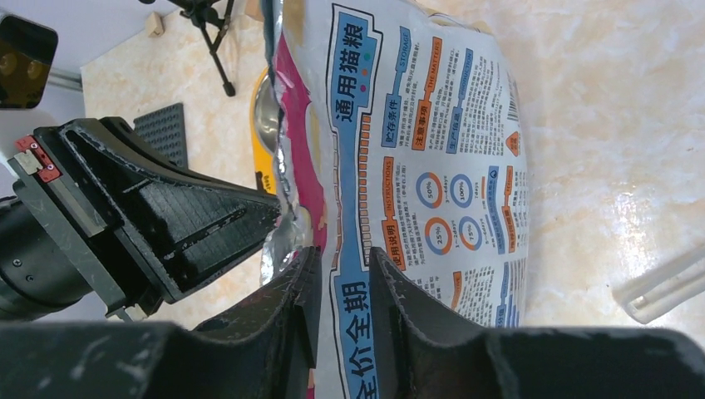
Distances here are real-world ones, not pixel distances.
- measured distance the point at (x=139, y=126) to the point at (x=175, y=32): 19 cm.
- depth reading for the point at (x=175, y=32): 63 cm.
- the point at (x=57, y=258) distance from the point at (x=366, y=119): 16 cm.
